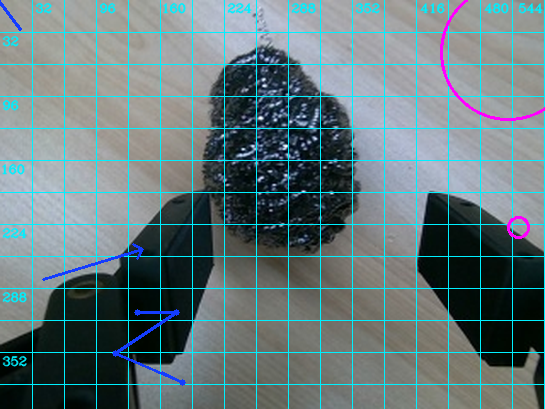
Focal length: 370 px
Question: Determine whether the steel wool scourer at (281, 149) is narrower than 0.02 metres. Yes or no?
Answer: No.

